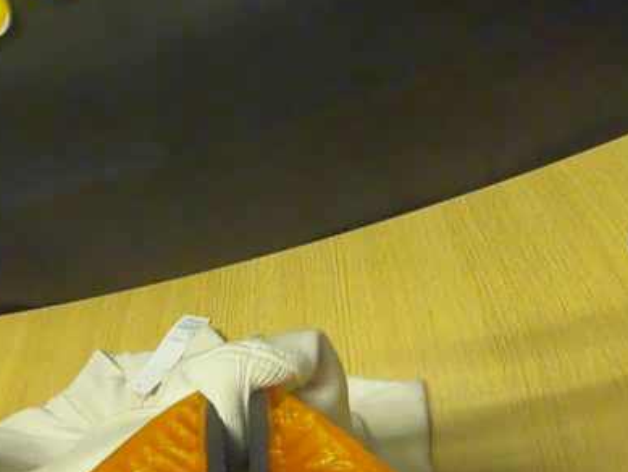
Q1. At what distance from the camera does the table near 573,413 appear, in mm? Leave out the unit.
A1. 340

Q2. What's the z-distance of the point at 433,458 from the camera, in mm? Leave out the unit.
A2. 355

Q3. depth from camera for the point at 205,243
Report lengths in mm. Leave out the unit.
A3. 556

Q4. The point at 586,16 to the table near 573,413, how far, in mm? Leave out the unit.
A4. 361

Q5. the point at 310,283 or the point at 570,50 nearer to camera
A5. point at 570,50

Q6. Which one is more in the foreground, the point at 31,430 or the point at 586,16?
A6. point at 586,16

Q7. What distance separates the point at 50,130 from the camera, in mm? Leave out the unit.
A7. 425

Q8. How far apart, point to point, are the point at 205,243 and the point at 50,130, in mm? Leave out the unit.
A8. 215

